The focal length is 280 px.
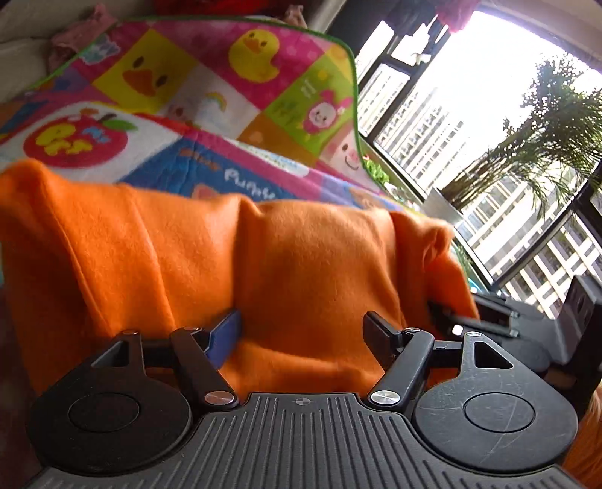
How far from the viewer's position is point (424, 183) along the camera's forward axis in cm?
245.9

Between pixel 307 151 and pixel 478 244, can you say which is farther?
pixel 478 244

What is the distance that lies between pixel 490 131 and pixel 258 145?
87.22 inches

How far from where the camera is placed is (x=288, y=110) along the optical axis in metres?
0.587

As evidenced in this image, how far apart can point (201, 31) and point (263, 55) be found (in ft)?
0.543

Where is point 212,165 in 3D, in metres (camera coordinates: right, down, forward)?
(-0.102, -0.095, 0.305)

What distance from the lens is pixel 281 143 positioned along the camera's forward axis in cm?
63.8

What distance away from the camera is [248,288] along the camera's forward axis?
139 mm

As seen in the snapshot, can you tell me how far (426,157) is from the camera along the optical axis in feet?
7.994

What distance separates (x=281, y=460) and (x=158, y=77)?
696 millimetres

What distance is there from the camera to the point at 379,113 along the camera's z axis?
2822 mm

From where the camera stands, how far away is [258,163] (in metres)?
0.357

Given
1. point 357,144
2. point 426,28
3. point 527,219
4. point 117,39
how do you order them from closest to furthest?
point 117,39 < point 357,144 < point 527,219 < point 426,28

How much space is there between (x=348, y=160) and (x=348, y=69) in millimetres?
252

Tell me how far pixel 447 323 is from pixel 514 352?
0.061 m

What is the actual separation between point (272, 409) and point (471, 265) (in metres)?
2.231

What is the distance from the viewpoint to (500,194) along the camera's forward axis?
1799mm

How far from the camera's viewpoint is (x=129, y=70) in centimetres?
46.4

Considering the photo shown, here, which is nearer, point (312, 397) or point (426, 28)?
point (312, 397)

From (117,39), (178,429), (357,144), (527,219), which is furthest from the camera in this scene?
(527,219)

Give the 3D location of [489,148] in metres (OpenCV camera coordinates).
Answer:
(1.333, -0.710, 1.576)

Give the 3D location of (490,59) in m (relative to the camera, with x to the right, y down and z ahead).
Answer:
(1.688, -1.691, 1.653)
